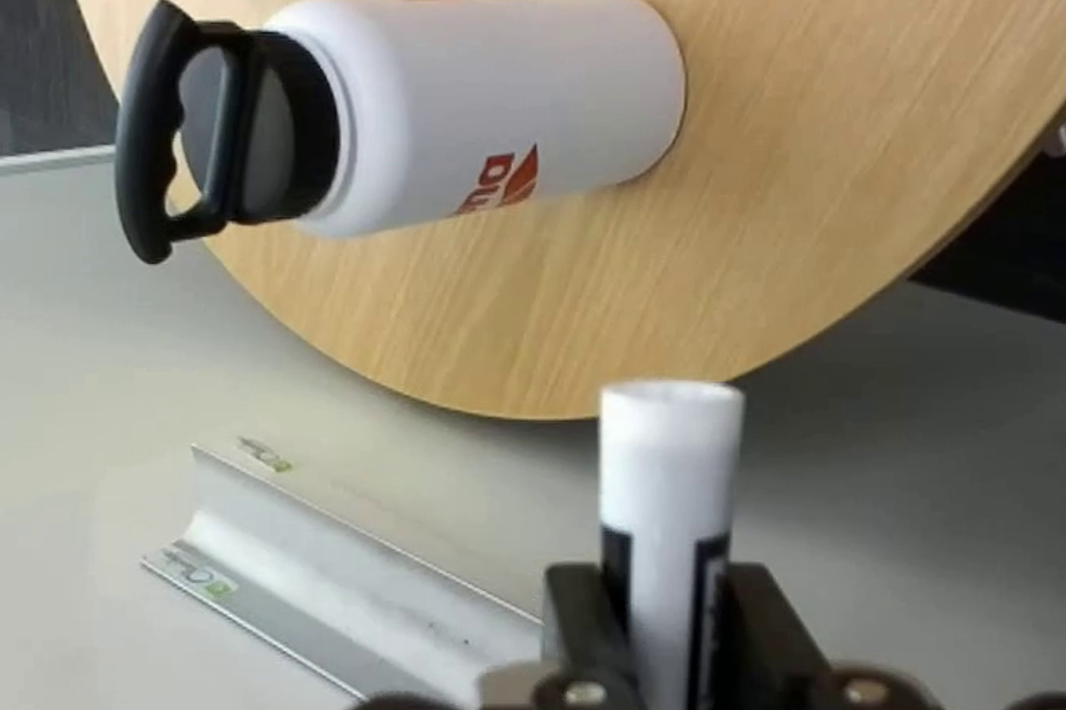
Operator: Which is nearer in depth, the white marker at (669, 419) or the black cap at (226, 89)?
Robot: The white marker sits closer.
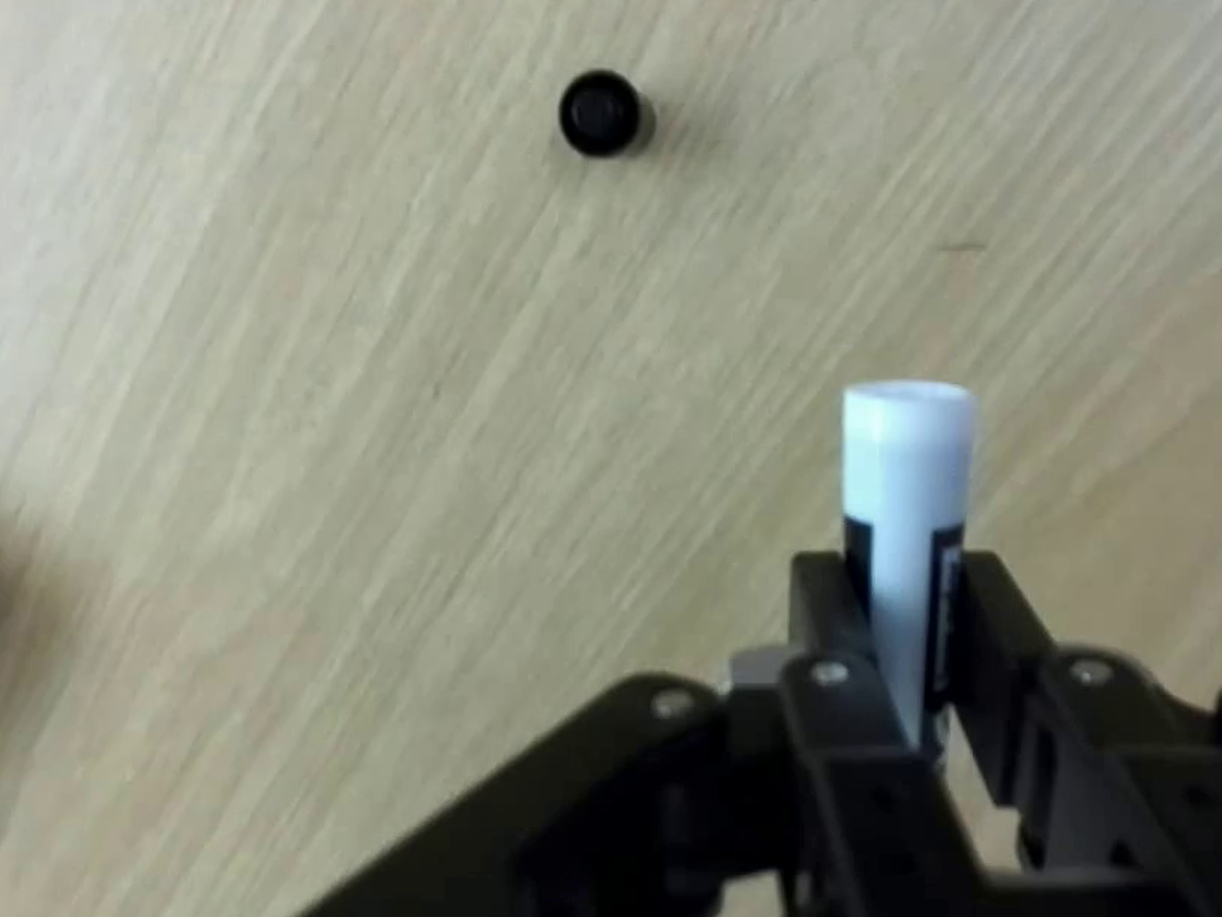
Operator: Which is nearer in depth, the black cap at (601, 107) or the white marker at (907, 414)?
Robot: The white marker sits closer.
